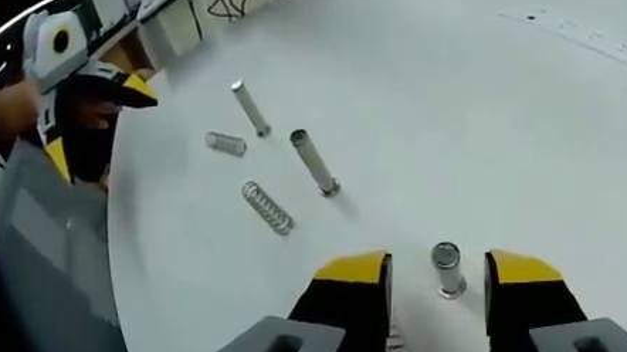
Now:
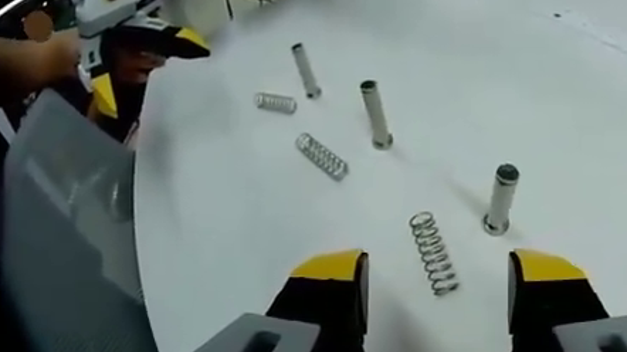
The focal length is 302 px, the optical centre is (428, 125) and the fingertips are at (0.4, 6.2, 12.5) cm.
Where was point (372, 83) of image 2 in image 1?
[304, 132]
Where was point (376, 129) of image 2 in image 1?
[319, 178]
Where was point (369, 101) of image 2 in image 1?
[303, 152]
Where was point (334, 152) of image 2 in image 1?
[278, 205]
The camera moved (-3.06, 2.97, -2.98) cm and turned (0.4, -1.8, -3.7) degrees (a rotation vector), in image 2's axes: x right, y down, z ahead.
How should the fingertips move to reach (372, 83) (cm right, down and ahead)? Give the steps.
In image 1: (304, 132)
Lens distortion: too large to triangulate
Depth ≈ 20.1 cm
Right of the camera = (x − centre x) × depth / focal length = (372 − 428) × 20.1 / 302 = -3.7 cm
Down from the camera = (y − centre y) × depth / focal length = (83 − 125) × 20.1 / 302 = -2.8 cm
Offset = (right, down, depth) − fingertips = (-3.7, -2.8, 20.1) − (0.4, 6.2, 12.5) = (-4.1, -9.0, 7.6) cm
Is that point where the fingertips would close? no
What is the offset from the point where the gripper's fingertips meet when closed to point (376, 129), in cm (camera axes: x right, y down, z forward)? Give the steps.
In image 1: (319, 178)
Lens distortion: too large to triangulate
Depth ≈ 22.4 cm
Right of the camera = (x − centre x) × depth / focal length = (376 − 428) × 22.4 / 302 = -3.9 cm
Down from the camera = (y − centre y) × depth / focal length = (129 − 125) × 22.4 / 302 = 0.3 cm
Offset = (right, down, depth) − fingertips = (-3.9, 0.3, 22.4) − (0.4, 6.2, 12.5) = (-4.3, -5.9, 9.9) cm
Is that point where the fingertips would close? no
